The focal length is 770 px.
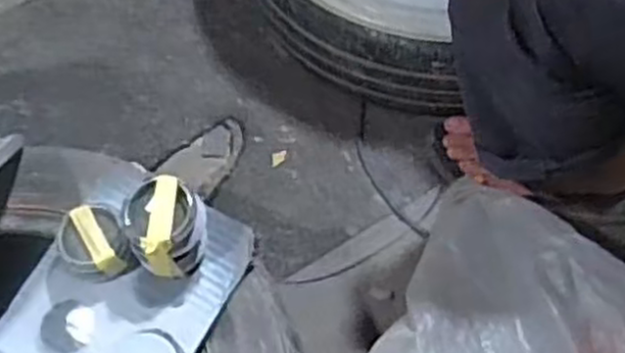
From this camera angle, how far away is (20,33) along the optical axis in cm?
108.2

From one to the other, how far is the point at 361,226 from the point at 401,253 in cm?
5.6

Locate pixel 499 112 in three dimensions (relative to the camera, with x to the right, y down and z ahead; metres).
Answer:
(0.167, -0.057, 0.696)

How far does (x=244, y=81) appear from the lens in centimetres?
105.0

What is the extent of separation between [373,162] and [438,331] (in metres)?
0.290

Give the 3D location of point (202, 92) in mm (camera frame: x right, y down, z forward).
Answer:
(-144, -110, 1012)

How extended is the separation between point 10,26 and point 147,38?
0.653ft

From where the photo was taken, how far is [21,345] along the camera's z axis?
66.0cm

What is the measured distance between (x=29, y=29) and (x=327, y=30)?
17.59 inches

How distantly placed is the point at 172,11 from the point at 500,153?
564 mm

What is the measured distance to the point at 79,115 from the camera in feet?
3.260

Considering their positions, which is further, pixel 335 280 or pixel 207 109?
pixel 207 109

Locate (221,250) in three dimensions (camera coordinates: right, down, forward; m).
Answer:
(-0.078, 0.064, 0.669)

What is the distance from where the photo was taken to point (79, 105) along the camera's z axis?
100.4 centimetres

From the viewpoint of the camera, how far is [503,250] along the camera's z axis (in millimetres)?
764

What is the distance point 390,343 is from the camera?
2.411 ft

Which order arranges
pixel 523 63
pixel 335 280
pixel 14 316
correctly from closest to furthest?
pixel 523 63 < pixel 14 316 < pixel 335 280

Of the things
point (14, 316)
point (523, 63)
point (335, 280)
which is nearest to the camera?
point (523, 63)

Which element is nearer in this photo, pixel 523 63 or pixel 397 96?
pixel 523 63

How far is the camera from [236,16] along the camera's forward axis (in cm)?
112.3

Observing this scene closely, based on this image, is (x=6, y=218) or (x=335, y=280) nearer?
(x=6, y=218)

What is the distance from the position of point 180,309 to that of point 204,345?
0.119 ft
